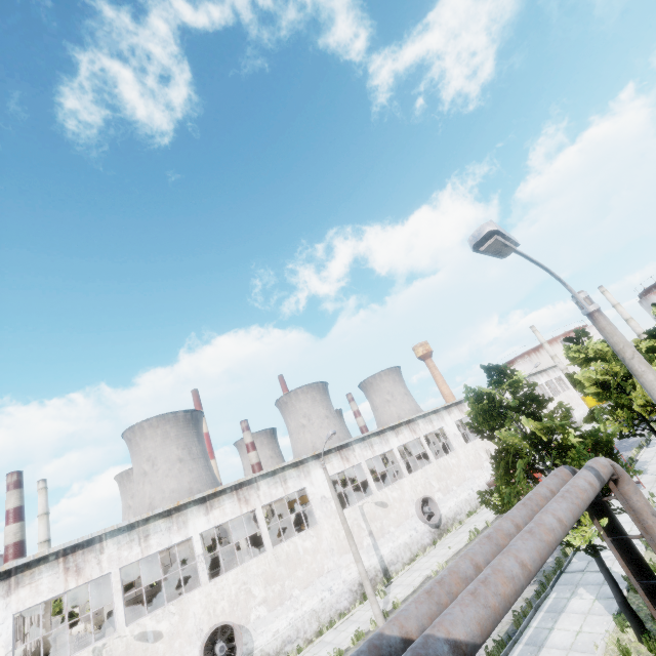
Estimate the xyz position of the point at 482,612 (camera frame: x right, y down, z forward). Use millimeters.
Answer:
(2359, 4349, 5016)

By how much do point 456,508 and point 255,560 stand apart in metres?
19.3

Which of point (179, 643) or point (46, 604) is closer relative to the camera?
point (179, 643)

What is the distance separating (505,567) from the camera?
5777mm

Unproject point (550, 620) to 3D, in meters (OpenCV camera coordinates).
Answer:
(8.61, 11.31, 12.67)

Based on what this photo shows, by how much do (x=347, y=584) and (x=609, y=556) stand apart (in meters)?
15.3

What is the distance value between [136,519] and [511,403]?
20.4 metres

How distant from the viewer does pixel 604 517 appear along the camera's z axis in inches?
391

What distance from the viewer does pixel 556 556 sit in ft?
56.2

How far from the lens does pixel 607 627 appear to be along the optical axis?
11.0 m

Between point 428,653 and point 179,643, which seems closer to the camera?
point 428,653

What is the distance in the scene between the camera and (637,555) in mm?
9477

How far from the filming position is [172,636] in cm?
1692

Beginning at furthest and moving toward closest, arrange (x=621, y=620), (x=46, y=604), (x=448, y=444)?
(x=448, y=444)
(x=46, y=604)
(x=621, y=620)

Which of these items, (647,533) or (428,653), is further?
(647,533)

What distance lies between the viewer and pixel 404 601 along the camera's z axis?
64.4 ft

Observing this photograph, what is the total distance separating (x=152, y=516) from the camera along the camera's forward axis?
62.8 feet

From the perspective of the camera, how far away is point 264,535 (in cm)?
2147

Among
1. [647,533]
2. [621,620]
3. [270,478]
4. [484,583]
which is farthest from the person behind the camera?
[270,478]

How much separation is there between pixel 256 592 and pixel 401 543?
11.9 metres

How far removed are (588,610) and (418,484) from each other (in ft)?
58.6

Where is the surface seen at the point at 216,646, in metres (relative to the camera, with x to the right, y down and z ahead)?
(-5.85, 16.74, 17.25)

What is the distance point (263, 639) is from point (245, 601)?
7.06 ft
